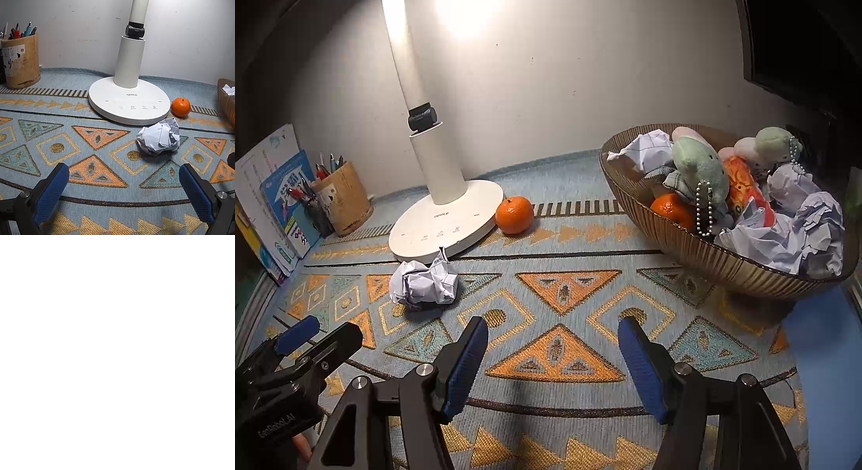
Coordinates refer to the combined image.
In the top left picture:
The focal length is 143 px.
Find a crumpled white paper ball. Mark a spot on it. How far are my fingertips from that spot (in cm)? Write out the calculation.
Where the fingertips would meet: pixel (122, 161), depth ≈ 13.1 cm
Crumpled white paper ball: pixel (158, 138), depth ≈ 16.1 cm
Forward = object depth - fingertip depth = 16.1 - 13.1 = 3.0 cm
Right of the fingertips ≈ 4.2 cm
Down from the fingertips ≈ -1.8 cm
Distance = sqrt(forward^2 + right^2 + down^2) = sqrt(3.0^2 + 4.2^2 + (-1.8)^2) = 5.5 cm
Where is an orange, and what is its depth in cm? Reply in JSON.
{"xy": [180, 107], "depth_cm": 24.8}
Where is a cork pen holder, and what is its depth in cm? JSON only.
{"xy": [21, 62], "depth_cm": 22.6}
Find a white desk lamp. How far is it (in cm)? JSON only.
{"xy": [130, 99], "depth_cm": 24.9}
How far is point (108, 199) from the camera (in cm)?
13.1
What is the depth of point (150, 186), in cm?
14.9
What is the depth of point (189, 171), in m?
0.095
